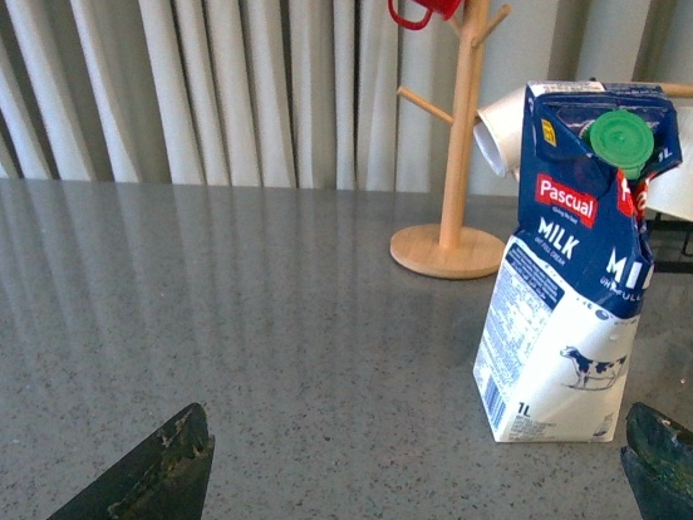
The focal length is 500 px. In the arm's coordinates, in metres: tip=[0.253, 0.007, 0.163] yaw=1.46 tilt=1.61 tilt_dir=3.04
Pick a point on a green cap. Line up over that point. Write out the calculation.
Green cap: pixel (620, 137)
Where the gripper would land: below the image
Offset right in the image ~ 0.106 m
Offset up in the image ~ 0.154 m
Image right, in the arm's axes = (cos(yaw), sin(yaw)) = (cos(1.46), sin(1.46)) = (0.111, 0.994)
Image up, in the arm's axes = (-sin(yaw), cos(yaw)) = (-0.994, 0.111)
Move = offset right * image right + offset up * image up = 0.106 * (0.111, 0.994) + 0.154 * (-0.994, 0.111) = (-0.141, 0.122) m
Target = tip + move = (0.253, 0.007) + (-0.141, 0.122) = (0.112, 0.129) m
Distance to move = sqrt((-0.141)**2 + 0.122**2) = 0.186 m
Already lined up (within 0.02 m)? 0.186 >= 0.02, so no
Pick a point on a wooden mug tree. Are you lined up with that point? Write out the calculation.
Wooden mug tree: pixel (447, 250)
Where the gripper would land: below the image
Offset right in the image ~ 0.084 m
Offset up in the image ~ 0.417 m
Image right, in the arm's axes = (cos(yaw), sin(yaw)) = (cos(1.46), sin(1.46)) = (0.111, 0.994)
Image up, in the arm's axes = (-sin(yaw), cos(yaw)) = (-0.994, 0.111)
Move = offset right * image right + offset up * image up = 0.084 * (0.111, 0.994) + 0.417 * (-0.994, 0.111) = (-0.405, 0.130) m
Target = tip + move = (0.253, 0.007) + (-0.405, 0.130) = (-0.152, 0.137) m
Distance to move = sqrt((-0.405)**2 + 0.130**2) = 0.425 m
Lined up (within 0.02 m)? 0.425 >= 0.02, so no
